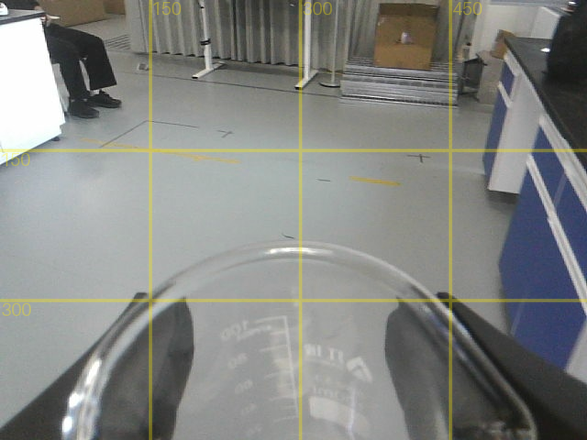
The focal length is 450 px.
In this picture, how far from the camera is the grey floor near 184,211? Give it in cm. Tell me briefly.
221.2cm.
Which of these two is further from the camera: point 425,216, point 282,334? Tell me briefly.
I'd go with point 425,216.
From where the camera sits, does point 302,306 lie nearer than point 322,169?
Yes
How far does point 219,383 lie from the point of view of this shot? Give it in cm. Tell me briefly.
I'd say 10.4cm.
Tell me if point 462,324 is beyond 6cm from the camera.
Yes
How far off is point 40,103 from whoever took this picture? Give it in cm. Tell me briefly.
273.5cm from the camera.
